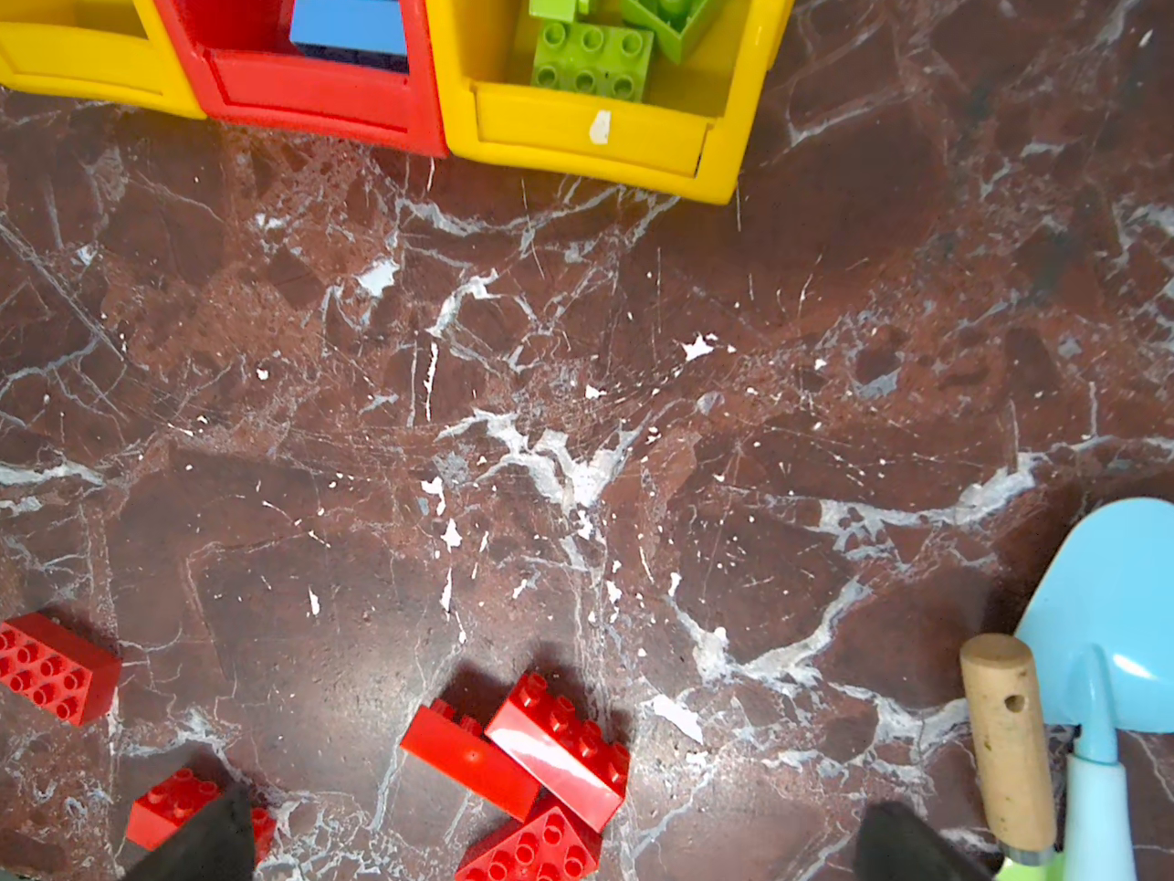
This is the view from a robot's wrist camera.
**After a left-right mirror of this image, would the wooden handle sit in the left or right half?**
left

**As a diptych made by cutting this image in two, which panel shows the wooden handle, right or left?**
right

